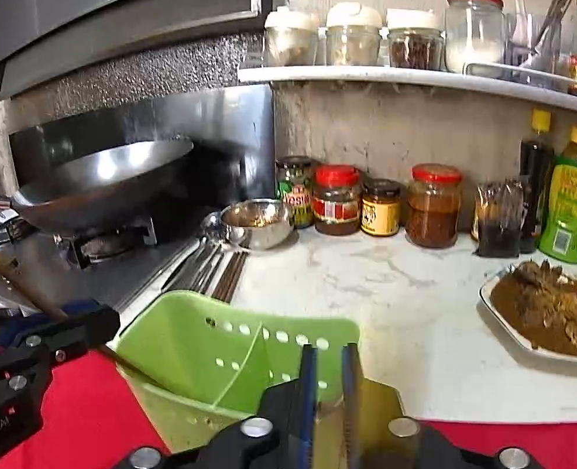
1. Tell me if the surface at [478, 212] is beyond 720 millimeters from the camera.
No.
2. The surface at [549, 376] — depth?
29.7 centimeters.
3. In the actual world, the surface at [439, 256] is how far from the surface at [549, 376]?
28.7 centimeters.
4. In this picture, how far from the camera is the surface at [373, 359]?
36.6 centimeters.
